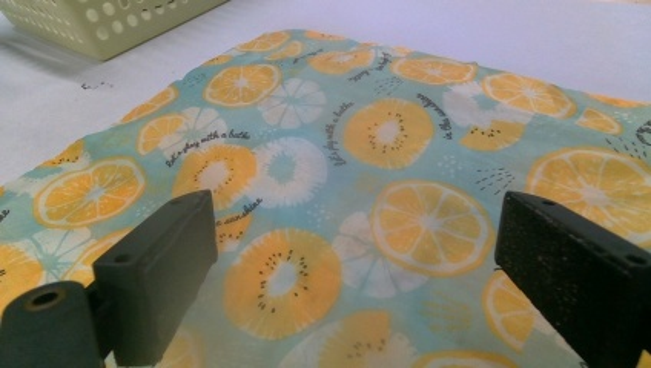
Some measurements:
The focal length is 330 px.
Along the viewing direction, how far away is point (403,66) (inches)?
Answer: I'd say 8.4 inches.
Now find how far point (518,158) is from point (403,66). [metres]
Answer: It's about 0.094 metres.
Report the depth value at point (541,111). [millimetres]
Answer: I'd estimate 173 millimetres.
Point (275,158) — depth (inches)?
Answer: It's 7.1 inches away.
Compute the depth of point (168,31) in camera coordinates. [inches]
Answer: Somewhere near 13.1 inches.
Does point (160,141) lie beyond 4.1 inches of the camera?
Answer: yep
